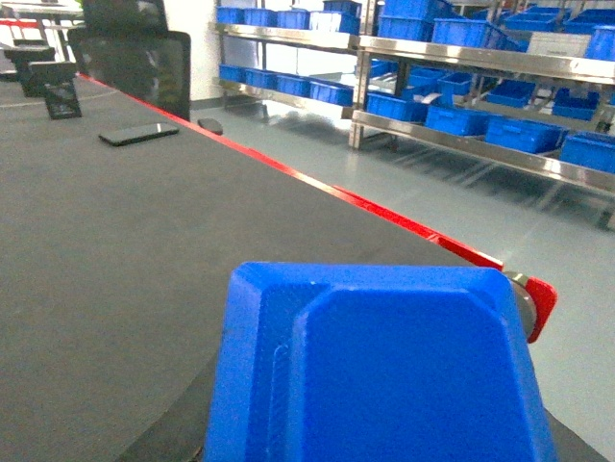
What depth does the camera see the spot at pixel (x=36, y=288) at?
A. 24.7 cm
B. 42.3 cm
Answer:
B
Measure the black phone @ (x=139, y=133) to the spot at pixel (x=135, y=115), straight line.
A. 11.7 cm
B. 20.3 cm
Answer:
B
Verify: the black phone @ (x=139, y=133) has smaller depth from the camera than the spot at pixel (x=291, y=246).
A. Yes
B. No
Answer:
B
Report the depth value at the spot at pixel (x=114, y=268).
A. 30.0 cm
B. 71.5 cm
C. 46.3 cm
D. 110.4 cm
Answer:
C
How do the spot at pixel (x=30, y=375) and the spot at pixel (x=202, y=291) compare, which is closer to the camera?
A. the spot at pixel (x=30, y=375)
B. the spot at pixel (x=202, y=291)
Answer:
A
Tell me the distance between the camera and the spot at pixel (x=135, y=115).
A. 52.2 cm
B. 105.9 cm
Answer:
B
